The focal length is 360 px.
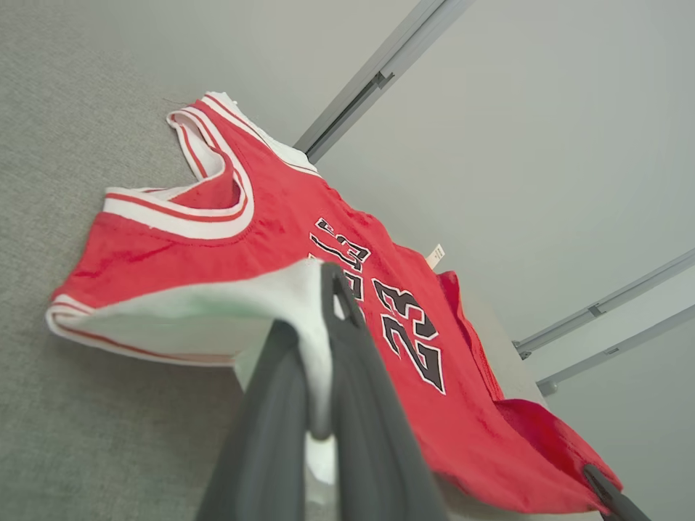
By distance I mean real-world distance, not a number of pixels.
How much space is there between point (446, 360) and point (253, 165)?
25.8 centimetres

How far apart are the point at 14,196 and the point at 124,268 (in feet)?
0.193

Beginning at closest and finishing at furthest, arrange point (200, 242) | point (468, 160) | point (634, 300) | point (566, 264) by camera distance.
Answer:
point (200, 242), point (468, 160), point (566, 264), point (634, 300)

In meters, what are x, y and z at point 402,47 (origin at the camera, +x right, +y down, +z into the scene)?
(0.100, -0.386, 0.632)

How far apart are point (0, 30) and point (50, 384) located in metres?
0.236

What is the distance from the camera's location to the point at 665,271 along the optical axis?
115.7 centimetres

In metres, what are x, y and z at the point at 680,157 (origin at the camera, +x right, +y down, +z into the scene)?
(0.816, -0.251, 0.874)

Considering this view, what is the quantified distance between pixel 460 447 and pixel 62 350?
26.7 cm

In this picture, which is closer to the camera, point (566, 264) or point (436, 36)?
point (436, 36)

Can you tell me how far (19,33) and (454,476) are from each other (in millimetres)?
416

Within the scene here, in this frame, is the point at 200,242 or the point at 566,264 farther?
the point at 566,264

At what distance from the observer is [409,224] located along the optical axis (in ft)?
2.991

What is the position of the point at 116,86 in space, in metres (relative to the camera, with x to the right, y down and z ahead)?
(-0.176, -0.133, 0.254)

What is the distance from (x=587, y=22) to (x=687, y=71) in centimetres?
28.3

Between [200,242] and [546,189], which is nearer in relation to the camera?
[200,242]

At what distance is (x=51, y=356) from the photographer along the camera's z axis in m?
0.131

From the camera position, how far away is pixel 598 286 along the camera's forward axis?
1184 mm

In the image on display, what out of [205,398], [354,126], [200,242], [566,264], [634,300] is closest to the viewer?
[205,398]

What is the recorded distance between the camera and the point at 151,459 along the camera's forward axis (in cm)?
13.9

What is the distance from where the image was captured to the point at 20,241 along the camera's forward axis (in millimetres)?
143

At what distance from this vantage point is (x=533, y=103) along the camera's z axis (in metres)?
0.733

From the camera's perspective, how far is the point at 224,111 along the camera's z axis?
0.333 metres

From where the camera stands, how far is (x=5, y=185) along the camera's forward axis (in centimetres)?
15.0
